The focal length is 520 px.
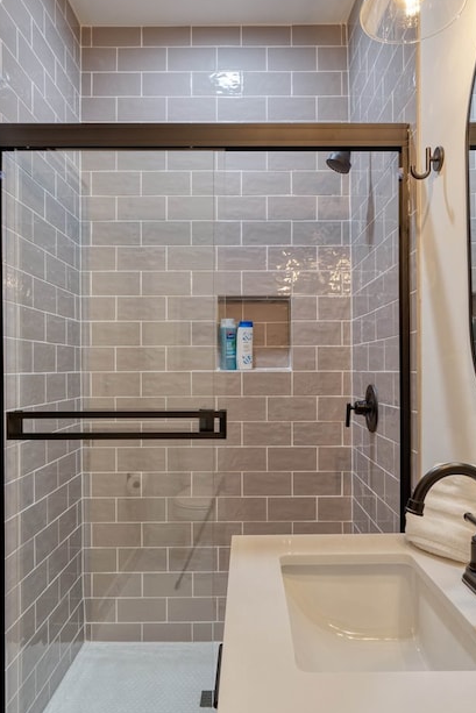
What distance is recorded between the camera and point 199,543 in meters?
2.00

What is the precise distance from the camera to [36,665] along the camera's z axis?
172 centimetres

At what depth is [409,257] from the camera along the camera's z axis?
161cm

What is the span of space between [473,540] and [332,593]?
1.16 feet

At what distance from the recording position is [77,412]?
1697 millimetres

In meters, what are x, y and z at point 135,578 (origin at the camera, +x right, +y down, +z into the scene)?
(-0.40, 0.87, 2.01)

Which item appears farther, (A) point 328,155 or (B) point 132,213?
(A) point 328,155

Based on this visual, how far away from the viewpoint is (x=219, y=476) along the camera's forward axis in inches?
81.3

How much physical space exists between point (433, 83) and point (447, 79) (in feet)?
0.31

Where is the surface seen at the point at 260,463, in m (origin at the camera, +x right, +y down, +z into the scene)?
(0.10, 0.50, 2.37)

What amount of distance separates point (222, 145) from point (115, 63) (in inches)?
50.9

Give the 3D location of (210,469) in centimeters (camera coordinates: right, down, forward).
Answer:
(-11, 43, 197)

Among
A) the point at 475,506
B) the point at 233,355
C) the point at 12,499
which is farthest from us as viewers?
the point at 233,355

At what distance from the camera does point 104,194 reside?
171cm

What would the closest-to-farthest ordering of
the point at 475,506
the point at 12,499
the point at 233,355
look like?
1. the point at 475,506
2. the point at 12,499
3. the point at 233,355

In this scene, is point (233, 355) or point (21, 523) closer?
point (21, 523)

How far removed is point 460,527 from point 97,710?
4.49 feet

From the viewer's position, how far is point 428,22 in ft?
3.59

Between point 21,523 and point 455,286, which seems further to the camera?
point 21,523

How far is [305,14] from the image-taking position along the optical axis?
2.43 m

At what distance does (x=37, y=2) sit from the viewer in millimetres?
2008

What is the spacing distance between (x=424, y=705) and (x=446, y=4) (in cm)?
128

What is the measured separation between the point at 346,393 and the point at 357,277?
0.53 m
